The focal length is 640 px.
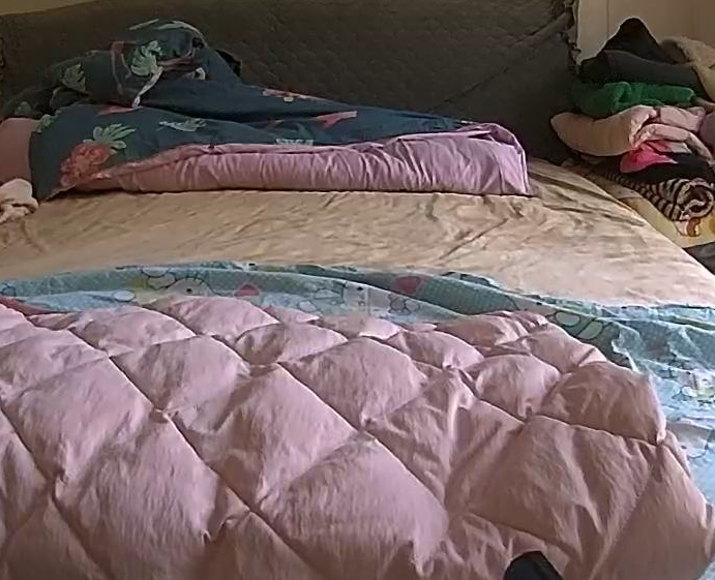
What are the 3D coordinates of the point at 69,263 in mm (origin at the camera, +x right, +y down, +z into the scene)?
(-431, -49, 894)

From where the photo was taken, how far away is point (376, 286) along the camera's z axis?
752 millimetres

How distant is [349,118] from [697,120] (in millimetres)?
1028

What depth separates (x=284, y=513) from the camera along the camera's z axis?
246 millimetres

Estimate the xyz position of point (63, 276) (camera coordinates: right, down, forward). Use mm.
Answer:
(-369, -24, 745)

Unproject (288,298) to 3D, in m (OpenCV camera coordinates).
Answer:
(-0.077, 0.009, 0.708)

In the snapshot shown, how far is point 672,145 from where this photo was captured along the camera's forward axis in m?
1.636

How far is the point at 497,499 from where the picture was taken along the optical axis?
10.11 inches

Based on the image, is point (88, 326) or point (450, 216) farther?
point (450, 216)

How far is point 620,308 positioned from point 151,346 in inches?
22.05

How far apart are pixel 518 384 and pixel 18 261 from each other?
87.5cm

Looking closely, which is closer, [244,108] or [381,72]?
[244,108]

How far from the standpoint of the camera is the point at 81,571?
0.235 m

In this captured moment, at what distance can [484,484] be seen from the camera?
26.9cm

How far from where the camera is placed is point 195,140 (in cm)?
142.8

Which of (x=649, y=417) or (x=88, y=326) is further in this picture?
(x=88, y=326)

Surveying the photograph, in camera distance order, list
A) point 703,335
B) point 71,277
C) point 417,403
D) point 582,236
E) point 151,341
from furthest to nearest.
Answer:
point 582,236, point 71,277, point 703,335, point 151,341, point 417,403

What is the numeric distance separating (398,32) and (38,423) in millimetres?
2083

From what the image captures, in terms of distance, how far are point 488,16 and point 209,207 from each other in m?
1.401

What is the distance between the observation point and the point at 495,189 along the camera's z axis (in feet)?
4.666

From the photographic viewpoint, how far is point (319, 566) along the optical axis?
0.771 feet

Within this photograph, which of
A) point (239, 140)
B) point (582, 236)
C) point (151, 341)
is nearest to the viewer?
point (151, 341)

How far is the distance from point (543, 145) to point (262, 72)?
99.4 cm
